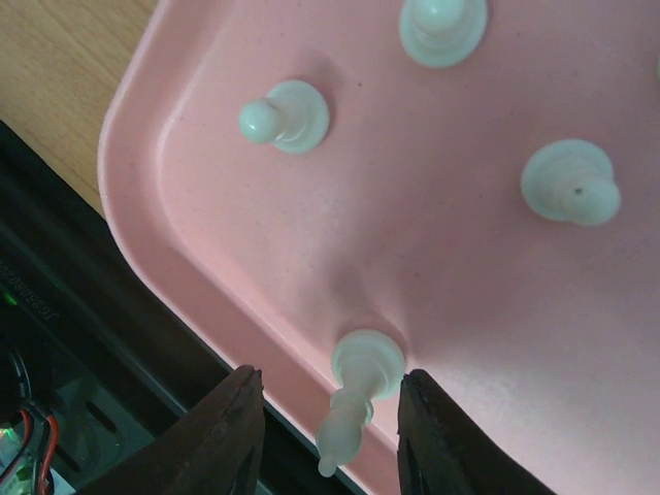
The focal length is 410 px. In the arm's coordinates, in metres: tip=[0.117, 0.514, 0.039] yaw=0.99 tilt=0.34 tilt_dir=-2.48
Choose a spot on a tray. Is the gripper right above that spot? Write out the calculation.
Tray: at (399, 231)
Spot straight below the gripper: (335, 390)
Offset right in the picture ≈ 0.010 m
Offset up in the picture ≈ 0.035 m
Picture right, in the arm's axes = (cos(yaw), sin(yaw)) = (cos(0.99), sin(0.99)) = (0.549, 0.836)
Picture up, in the arm's axes = (-sin(yaw), cos(yaw)) = (-0.836, 0.549)
Move = offset right · picture right + offset up · picture up = 0.010 · (0.549, 0.836) + 0.035 · (-0.836, 0.549) = (-0.024, 0.028) m
Target = tip + move = (0.117, 0.514) + (-0.024, 0.028) = (0.093, 0.542) m
Length of the move = √((-0.024)² + 0.028²) = 0.037 m
Lined up (within 0.02 m)? 0.037 ≥ 0.02, so no
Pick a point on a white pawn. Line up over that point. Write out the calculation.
White pawn: at (290, 119)
Spot straight below the gripper: (335, 390)
Offset right in the picture ≈ -0.011 m
Offset up in the picture ≈ 0.061 m
Picture right, in the arm's axes = (cos(yaw), sin(yaw)) = (cos(0.99), sin(0.99)) = (0.549, 0.836)
Picture up, in the arm's axes = (-sin(yaw), cos(yaw)) = (-0.836, 0.549)
Move = offset right · picture right + offset up · picture up = -0.011 · (0.549, 0.836) + 0.061 · (-0.836, 0.549) = (-0.057, 0.024) m
Target = tip + move = (0.117, 0.514) + (-0.057, 0.024) = (0.060, 0.538) m
Length of the move = √((-0.057)² + 0.024²) = 0.062 m
Lined up already (within 0.02 m)? 0.062 ≥ 0.02, so no
